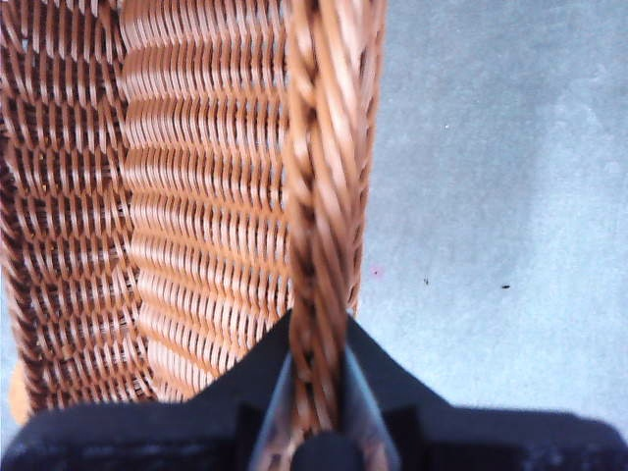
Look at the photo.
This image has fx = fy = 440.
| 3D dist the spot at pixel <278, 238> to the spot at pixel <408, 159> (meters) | 0.178 |
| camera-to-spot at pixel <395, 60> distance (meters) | 0.331 |
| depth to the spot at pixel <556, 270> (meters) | 0.306 |
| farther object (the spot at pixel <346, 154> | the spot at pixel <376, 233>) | spot at pixel <376, 233> |
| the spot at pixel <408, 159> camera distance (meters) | 0.330 |
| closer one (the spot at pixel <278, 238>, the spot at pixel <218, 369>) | spot at pixel <278, 238> |
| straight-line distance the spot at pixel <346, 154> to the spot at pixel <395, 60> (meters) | 0.265 |
